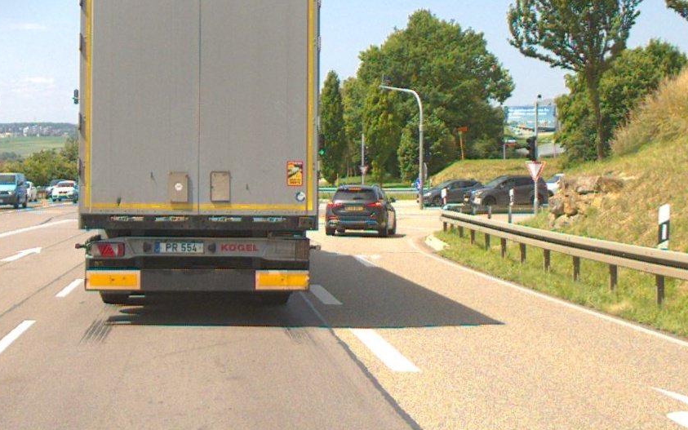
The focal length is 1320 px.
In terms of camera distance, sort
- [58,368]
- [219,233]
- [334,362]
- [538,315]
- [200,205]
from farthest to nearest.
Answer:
[219,233] → [538,315] → [200,205] → [334,362] → [58,368]

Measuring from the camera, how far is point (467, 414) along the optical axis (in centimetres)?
901

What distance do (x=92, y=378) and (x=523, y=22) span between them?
22.6m

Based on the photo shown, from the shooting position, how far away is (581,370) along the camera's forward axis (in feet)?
37.2

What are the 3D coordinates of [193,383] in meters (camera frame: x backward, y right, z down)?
(-9.95, -1.15, 1.21)

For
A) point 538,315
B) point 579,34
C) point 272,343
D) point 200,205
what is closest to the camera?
point 272,343

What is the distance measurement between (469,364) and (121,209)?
4127 mm

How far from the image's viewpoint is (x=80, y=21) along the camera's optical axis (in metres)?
13.4

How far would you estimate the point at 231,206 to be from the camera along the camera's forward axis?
13651mm

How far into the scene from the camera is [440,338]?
44.1 ft

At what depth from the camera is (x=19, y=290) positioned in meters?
17.8

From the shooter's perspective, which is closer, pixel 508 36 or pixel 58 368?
pixel 58 368

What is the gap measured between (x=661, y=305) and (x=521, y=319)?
233 centimetres

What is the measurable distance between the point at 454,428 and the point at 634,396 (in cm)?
208

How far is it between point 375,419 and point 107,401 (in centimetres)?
194

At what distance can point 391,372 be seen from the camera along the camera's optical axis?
10.9 meters

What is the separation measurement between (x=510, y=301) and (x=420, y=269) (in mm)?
6008

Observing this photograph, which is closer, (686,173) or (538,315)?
(538,315)

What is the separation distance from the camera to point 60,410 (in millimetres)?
8651

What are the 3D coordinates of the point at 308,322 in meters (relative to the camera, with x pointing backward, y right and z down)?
(-14.38, -0.39, 1.11)

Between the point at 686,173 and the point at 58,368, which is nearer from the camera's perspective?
the point at 58,368

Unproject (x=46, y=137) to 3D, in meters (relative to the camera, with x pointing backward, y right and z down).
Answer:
(-13.14, -3.02, -0.75)

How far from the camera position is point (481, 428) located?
337 inches
